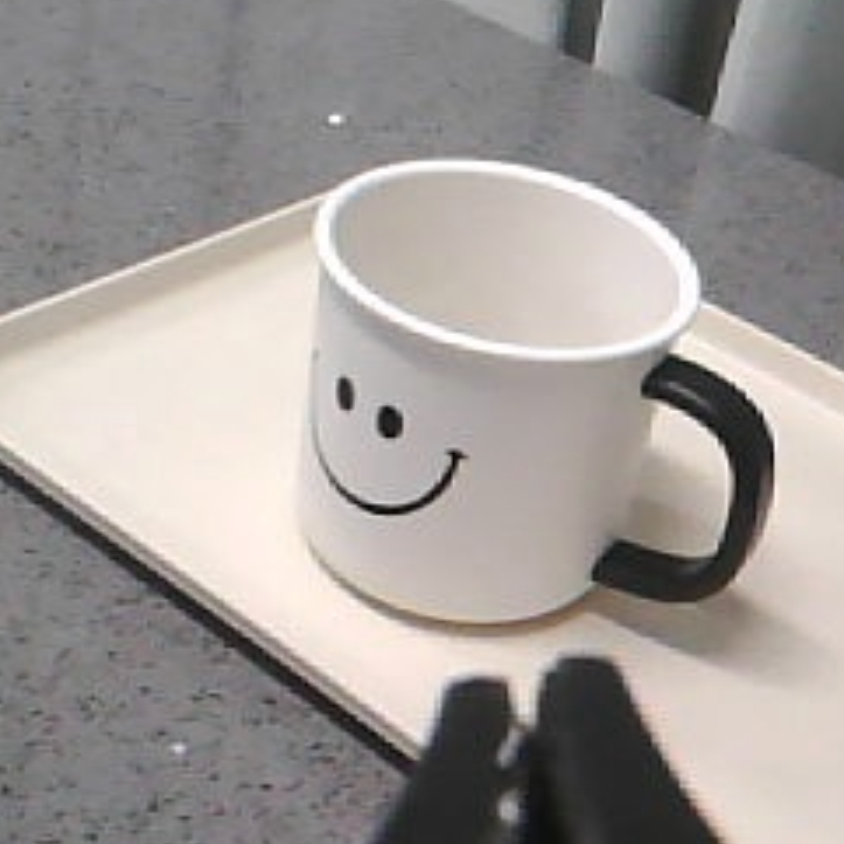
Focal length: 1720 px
Does the width of the mug at (x=509, y=306) exceed 8cm?
Yes
